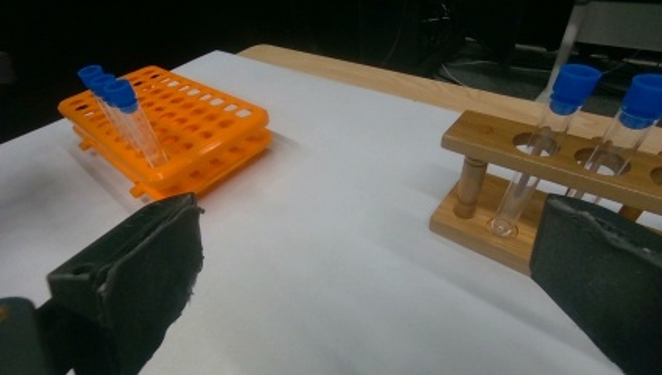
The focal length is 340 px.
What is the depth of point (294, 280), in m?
0.235
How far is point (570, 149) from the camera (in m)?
0.174
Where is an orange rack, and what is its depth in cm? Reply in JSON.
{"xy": [213, 135], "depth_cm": 29.9}
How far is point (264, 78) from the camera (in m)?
0.493
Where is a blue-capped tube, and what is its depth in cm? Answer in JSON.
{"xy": [121, 91], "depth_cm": 22.6}
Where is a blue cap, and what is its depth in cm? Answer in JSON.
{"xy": [578, 78], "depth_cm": 15.0}
